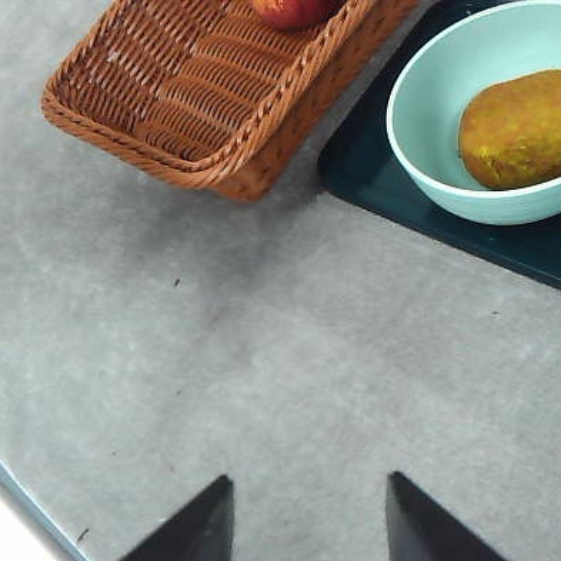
Fingertip proximity: the basket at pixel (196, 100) or the bowl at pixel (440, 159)?
the bowl

gripper to the yellow-brown fruit: go left or go right?
right

Is the yellow-brown fruit beyond where the jaws end up after a 13 inches advance along their pointing direction?
no

